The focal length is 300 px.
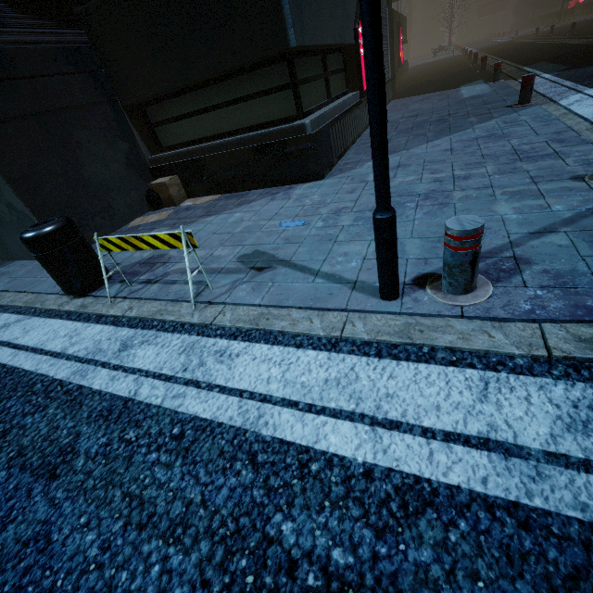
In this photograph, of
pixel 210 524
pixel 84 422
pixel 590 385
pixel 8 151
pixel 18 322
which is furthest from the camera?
pixel 8 151

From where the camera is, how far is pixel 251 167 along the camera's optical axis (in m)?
5.90

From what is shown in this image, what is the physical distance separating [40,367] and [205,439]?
2212 millimetres

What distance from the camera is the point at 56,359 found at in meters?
2.93

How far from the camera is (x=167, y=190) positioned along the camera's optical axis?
6473mm

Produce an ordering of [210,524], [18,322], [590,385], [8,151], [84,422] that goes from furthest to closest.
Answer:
[8,151], [18,322], [84,422], [590,385], [210,524]

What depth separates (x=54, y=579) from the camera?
142 centimetres

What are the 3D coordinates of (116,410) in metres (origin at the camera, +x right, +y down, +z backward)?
(-1.34, 0.85, -2.20)

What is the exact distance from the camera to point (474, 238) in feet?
6.44

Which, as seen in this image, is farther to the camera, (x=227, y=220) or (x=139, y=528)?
(x=227, y=220)

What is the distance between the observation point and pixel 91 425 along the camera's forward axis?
214cm

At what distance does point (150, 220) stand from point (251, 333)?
4.87 m

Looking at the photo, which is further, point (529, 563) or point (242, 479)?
point (242, 479)

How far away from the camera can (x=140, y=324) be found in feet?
10.3

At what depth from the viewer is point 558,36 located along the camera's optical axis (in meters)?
19.6

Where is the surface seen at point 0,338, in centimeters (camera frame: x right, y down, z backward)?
(-358, 51, -358)

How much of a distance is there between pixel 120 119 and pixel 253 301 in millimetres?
5962

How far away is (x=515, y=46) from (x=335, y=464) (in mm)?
31744

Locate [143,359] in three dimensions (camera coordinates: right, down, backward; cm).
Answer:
(-135, 56, -261)

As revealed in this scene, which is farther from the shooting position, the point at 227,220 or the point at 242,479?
the point at 227,220

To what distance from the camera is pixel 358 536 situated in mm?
1281

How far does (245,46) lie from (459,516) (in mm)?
6216

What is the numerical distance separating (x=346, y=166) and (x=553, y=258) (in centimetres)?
446
